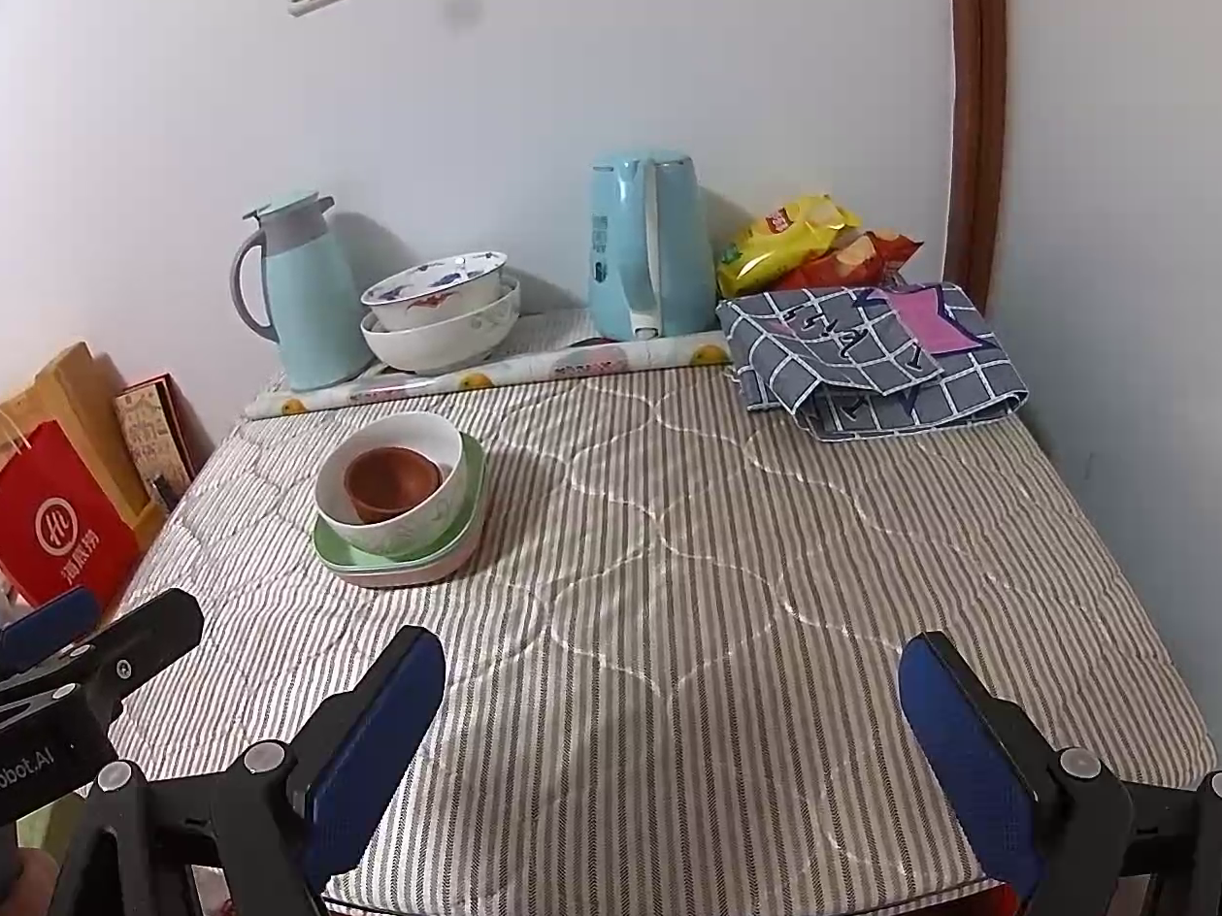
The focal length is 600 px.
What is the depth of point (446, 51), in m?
0.540
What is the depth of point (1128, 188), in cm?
39.5
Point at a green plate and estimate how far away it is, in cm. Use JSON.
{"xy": [340, 555], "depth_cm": 39.0}
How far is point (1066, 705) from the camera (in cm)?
29.0
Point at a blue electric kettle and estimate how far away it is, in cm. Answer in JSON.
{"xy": [652, 266], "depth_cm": 57.7}
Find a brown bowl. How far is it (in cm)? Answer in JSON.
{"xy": [382, 480], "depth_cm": 41.1}
